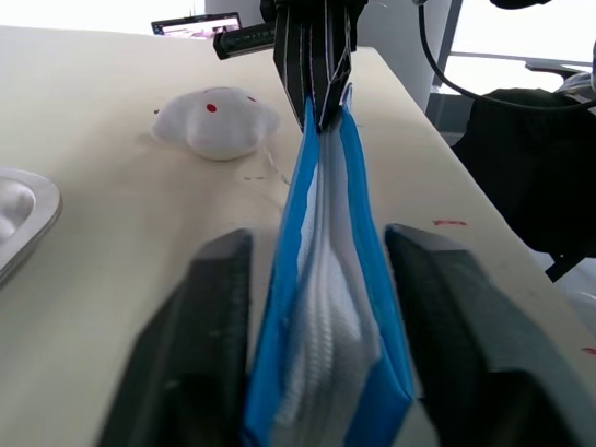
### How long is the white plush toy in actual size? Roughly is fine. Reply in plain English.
Measured end to end, the white plush toy is approximately 9 cm.

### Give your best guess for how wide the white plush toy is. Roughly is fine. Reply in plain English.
The real width of the white plush toy is roughly 5 cm.

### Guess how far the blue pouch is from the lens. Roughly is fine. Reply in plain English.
Along the camera's viewing axis, the blue pouch is 8 cm out.

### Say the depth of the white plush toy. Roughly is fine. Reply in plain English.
The distance between the camera and the white plush toy comes out to 30 cm.

